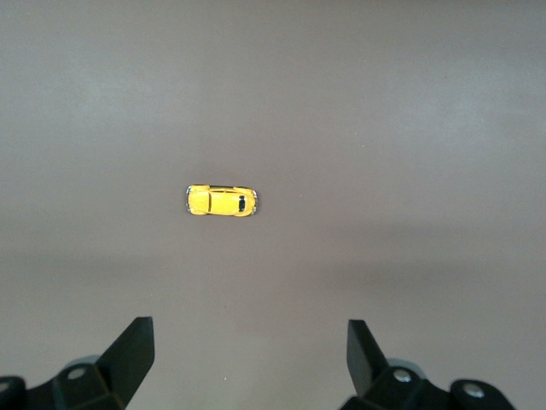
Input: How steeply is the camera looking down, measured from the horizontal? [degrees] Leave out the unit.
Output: 81
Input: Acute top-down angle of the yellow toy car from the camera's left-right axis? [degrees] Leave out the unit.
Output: 1
